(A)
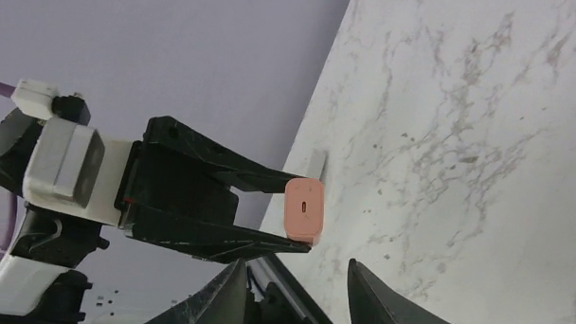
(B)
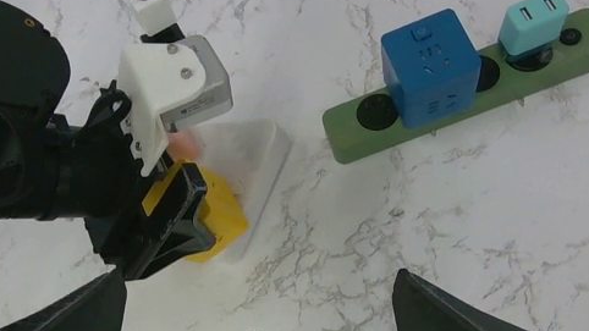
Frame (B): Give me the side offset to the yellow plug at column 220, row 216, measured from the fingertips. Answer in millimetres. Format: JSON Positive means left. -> {"left_mm": 30}
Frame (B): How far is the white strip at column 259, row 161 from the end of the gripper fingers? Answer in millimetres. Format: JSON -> {"answer_mm": 279}
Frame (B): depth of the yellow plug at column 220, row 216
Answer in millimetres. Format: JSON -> {"answer_mm": 372}
